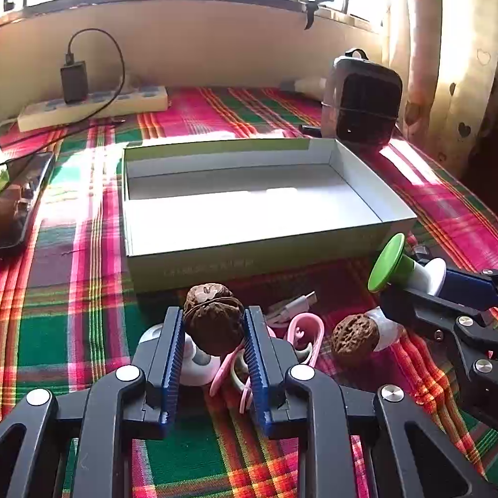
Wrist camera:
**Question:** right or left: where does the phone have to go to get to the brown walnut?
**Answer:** Right.

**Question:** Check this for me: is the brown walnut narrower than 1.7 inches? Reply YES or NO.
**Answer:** YES.

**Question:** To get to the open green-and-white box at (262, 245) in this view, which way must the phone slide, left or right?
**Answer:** Right.

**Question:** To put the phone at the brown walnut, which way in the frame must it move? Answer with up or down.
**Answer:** Down.

